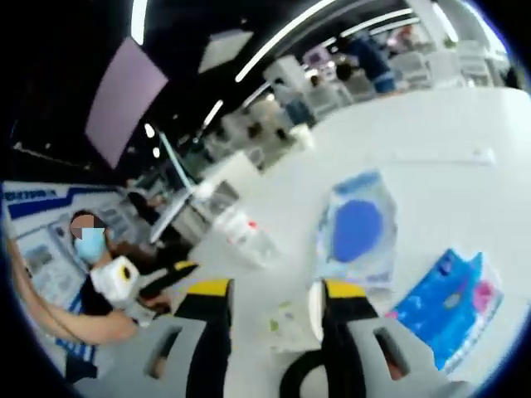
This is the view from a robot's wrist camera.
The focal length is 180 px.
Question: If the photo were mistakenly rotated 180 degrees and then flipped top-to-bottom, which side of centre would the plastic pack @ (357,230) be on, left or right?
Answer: left

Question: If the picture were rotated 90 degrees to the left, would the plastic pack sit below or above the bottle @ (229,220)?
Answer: above

